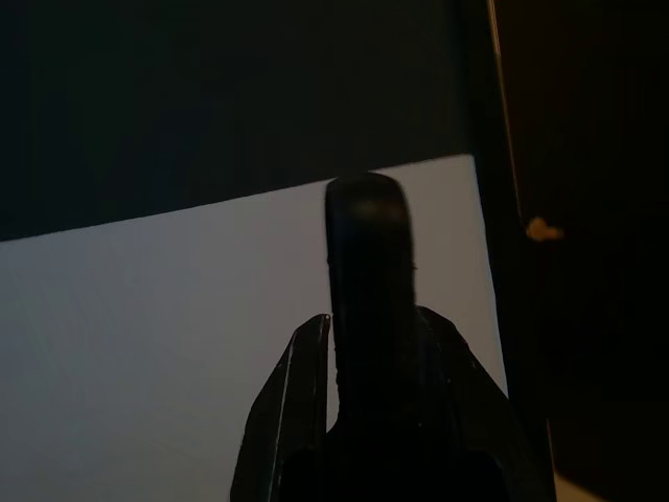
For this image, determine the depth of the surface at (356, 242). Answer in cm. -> 7.0 cm
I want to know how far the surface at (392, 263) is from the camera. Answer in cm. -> 7.0 cm
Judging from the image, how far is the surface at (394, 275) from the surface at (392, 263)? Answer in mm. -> 2 mm
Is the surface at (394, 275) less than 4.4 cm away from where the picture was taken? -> nope
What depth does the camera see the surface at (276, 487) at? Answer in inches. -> 2.4 in
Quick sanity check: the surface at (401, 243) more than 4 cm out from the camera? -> yep
